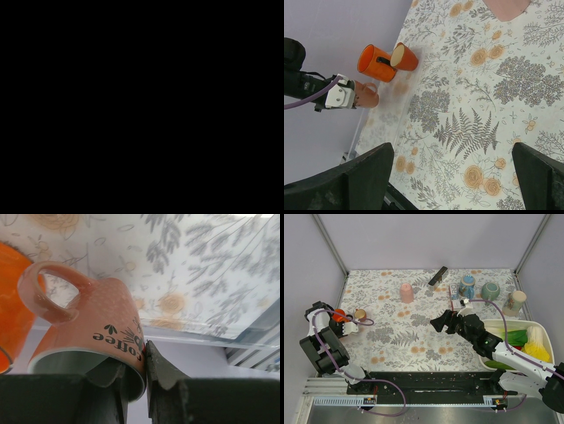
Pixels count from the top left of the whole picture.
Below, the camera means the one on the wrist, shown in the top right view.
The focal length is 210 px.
- jaw tips to the smaller brown cup at pixel (404, 57) forward along the gripper's axis: 15.1in.
- L/R of the smaller brown cup at pixel (404, 57) w.r.t. gripper: Left.
